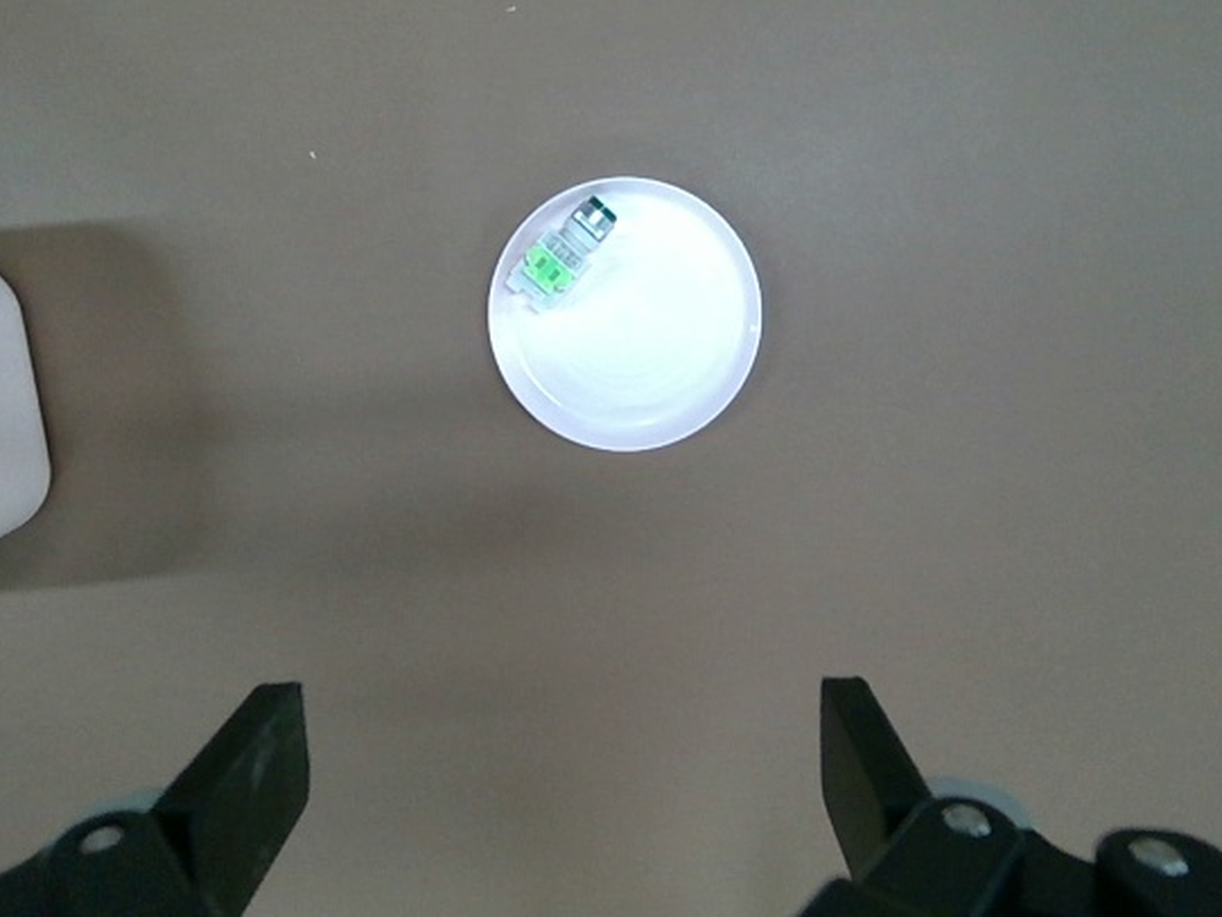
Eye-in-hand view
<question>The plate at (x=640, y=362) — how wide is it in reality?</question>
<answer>I'd estimate 0.18 m.</answer>
